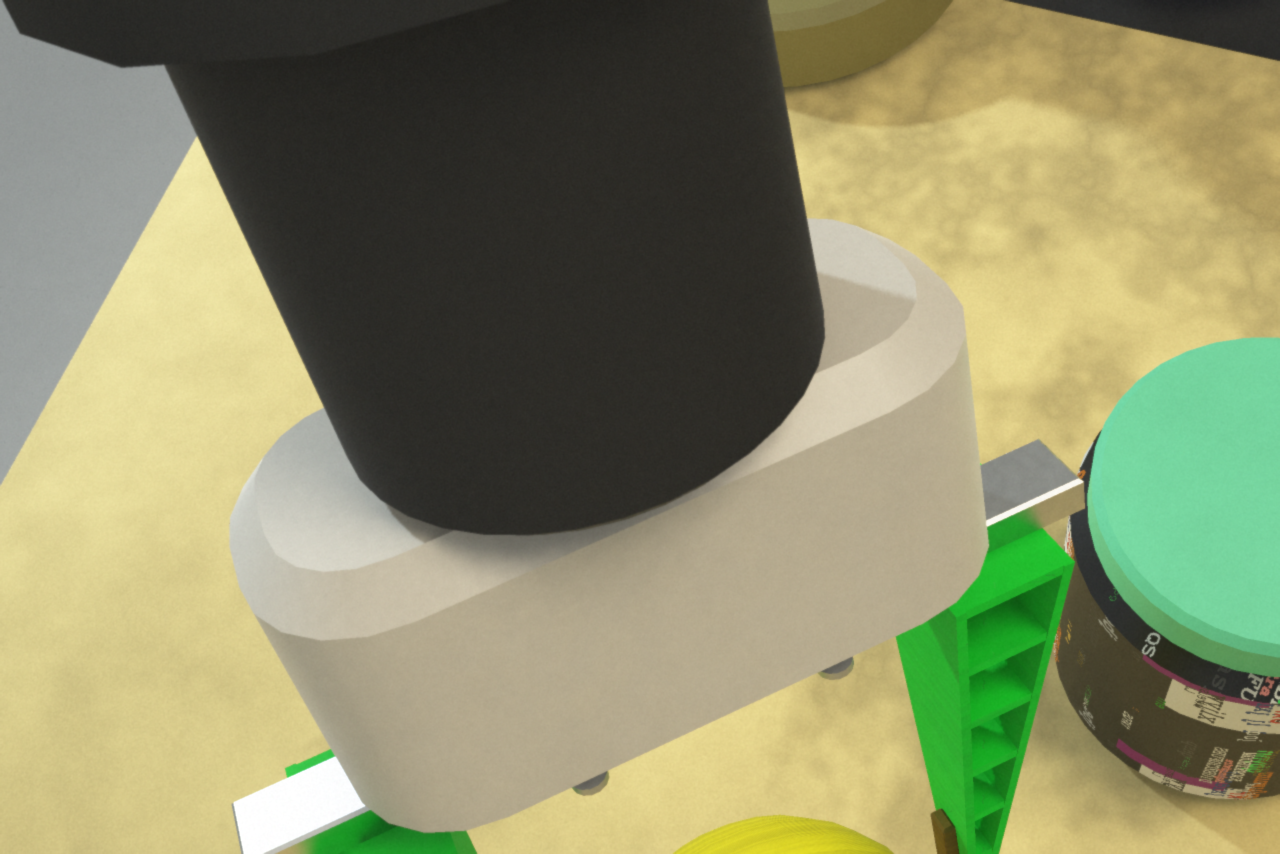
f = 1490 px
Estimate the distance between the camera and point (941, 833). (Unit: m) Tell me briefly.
About 0.244 m from the camera.
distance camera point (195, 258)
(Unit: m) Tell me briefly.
Roughly 0.534 m from the viewpoint.
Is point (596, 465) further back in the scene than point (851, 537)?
no
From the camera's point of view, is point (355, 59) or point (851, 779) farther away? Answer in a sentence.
I think point (851, 779).
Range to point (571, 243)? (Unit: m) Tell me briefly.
Depth: 0.127 m.
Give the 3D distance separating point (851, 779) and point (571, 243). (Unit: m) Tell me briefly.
Around 0.301 m, point to point.
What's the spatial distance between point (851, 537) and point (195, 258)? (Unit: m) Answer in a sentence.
They're about 0.413 m apart.
